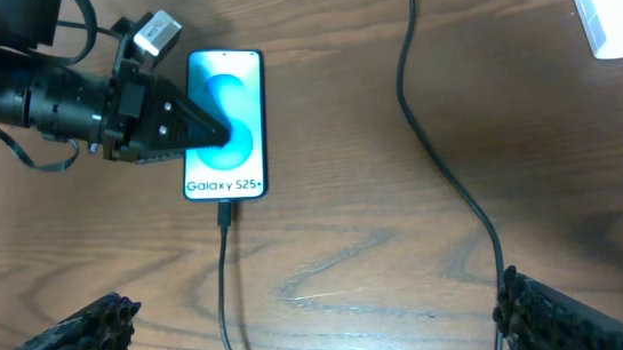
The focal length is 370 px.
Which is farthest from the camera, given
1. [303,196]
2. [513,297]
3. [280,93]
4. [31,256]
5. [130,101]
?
[31,256]

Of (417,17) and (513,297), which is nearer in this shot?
(513,297)

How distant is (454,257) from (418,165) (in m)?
0.080

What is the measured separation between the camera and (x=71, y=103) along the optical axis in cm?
27.2

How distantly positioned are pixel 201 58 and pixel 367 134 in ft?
0.609

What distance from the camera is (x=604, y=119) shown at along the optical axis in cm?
28.8

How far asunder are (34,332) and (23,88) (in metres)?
0.275

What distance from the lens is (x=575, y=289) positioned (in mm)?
264

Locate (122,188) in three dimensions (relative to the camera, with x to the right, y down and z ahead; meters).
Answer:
(-0.206, 0.014, 0.397)

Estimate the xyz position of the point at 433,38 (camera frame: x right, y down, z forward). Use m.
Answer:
(0.112, -0.125, 0.344)

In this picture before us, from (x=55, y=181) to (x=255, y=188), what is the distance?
263 millimetres

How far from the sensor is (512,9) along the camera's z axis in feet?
1.085

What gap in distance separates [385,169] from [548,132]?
0.423 feet

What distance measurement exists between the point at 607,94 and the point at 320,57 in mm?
240

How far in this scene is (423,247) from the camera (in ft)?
0.983

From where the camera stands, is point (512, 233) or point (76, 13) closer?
point (512, 233)

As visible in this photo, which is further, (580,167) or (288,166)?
(288,166)

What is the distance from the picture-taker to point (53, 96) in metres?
0.269

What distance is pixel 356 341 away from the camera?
29.4 cm

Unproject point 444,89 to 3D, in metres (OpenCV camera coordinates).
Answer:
(0.116, -0.075, 0.329)

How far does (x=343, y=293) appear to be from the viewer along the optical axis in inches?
12.08

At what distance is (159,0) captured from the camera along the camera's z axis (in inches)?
17.95

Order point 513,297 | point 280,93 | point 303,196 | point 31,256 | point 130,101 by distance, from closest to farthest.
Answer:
point 513,297, point 130,101, point 303,196, point 280,93, point 31,256
